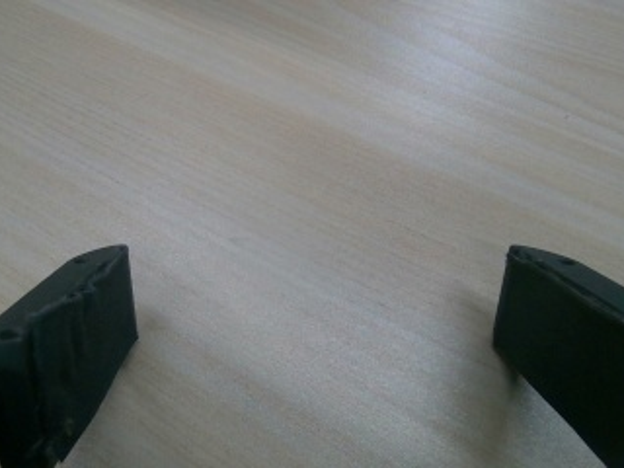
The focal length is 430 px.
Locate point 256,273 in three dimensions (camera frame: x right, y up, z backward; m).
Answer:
(-0.015, -0.010, -0.111)

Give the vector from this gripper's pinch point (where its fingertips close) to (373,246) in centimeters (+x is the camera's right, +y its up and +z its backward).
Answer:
(1.8, 0.3, -0.5)

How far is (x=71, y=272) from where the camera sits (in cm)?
7.0

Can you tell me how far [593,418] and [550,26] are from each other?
15.0 cm

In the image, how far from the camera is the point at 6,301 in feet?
0.33

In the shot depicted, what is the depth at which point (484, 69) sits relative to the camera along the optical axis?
0.15m

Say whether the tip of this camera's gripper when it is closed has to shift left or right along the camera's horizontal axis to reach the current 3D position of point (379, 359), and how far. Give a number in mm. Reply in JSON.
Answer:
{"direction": "right", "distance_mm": 17}

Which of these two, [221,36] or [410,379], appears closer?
[410,379]

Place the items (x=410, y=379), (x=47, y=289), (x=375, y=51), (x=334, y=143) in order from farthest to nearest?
(x=375, y=51) > (x=334, y=143) > (x=410, y=379) > (x=47, y=289)

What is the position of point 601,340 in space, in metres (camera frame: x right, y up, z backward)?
(0.043, -0.016, -0.067)

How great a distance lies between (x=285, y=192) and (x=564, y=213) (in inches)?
3.14

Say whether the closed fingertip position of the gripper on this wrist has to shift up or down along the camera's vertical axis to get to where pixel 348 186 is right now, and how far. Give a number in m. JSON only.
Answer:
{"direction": "up", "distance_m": 0.020}

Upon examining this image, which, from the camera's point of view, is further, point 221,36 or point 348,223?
point 221,36

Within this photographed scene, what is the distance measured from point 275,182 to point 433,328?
0.06 m

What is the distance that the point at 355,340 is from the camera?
0.345 feet

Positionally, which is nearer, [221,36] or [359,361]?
[359,361]

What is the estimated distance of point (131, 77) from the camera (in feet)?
0.46

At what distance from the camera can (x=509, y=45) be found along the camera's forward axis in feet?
0.52

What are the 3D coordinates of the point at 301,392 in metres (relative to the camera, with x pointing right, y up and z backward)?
(-0.003, -0.037, -0.098)

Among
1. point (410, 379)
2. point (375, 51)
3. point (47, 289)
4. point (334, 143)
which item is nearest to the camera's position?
point (47, 289)

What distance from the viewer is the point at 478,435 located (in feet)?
0.32

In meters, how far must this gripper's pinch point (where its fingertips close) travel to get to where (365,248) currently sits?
0.02

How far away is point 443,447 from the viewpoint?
0.10m

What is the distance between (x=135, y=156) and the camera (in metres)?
0.12

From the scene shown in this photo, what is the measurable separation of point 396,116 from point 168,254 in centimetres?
8.4

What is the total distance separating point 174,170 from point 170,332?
0.160ft

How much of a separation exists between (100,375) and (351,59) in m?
0.13
